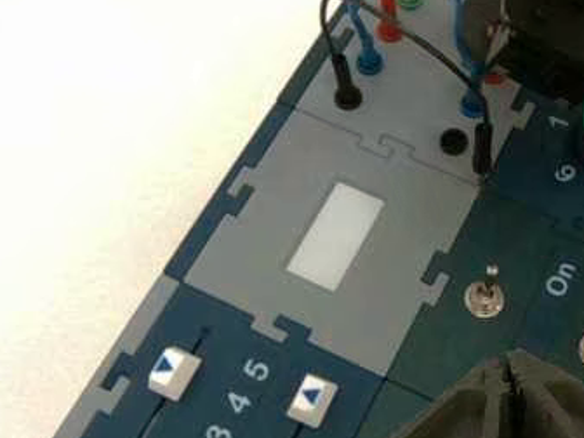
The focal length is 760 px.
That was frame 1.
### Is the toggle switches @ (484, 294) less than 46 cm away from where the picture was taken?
yes

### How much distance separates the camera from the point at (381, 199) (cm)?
34.9 cm

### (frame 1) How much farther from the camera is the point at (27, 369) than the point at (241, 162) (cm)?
6.6 cm

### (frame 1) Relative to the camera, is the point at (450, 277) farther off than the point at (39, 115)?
no

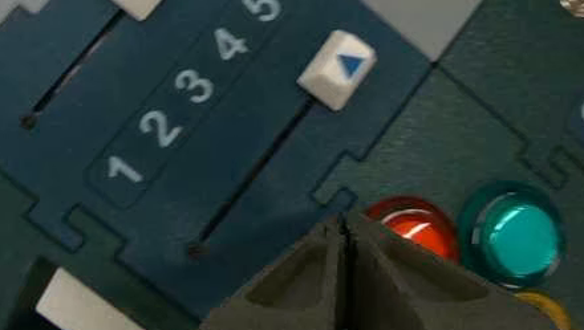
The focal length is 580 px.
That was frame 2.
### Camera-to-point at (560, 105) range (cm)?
17.4 cm

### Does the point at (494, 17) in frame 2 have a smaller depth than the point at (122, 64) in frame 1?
yes

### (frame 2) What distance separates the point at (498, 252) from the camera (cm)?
16.2 cm

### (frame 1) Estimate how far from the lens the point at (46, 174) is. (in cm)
48.8 cm

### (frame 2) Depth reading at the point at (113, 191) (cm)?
15.6 cm

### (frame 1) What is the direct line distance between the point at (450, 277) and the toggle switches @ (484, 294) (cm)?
1.7 cm

